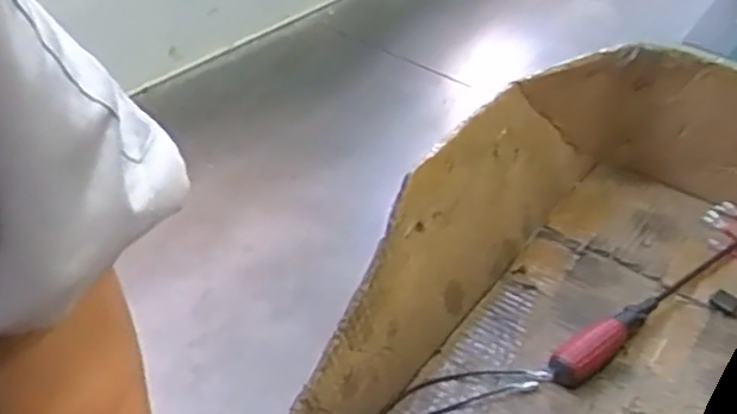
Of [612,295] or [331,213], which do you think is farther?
[331,213]

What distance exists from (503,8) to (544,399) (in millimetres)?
2304

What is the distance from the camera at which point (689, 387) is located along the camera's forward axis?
0.624 m

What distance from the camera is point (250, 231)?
1842 mm

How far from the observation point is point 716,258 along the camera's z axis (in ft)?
2.377

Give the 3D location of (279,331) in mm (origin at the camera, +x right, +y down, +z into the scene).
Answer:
(-194, 270, 1656)

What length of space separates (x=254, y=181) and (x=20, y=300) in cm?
175.9

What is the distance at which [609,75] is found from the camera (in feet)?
2.477

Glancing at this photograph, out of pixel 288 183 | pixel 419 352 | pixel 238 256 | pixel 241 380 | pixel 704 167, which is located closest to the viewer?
pixel 419 352

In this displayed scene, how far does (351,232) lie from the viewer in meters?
1.863

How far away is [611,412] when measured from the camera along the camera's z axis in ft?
1.977

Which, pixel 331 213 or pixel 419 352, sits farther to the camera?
pixel 331 213

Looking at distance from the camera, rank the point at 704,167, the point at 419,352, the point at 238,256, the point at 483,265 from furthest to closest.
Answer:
the point at 238,256 > the point at 704,167 > the point at 483,265 > the point at 419,352

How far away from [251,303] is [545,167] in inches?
41.73

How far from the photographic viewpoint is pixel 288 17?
2657 millimetres

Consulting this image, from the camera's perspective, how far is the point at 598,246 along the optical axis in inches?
28.95

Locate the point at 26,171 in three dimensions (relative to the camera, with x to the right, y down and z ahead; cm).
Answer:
(-10.0, -1.0, 22.4)

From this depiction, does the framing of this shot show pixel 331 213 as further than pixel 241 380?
Yes

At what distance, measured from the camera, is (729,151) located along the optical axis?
29.52 inches

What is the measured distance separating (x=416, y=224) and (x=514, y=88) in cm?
17.1

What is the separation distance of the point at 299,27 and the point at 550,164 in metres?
1.964

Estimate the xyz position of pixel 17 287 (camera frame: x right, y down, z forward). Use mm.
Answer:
(-117, 27, 254)

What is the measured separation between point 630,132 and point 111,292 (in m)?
0.620
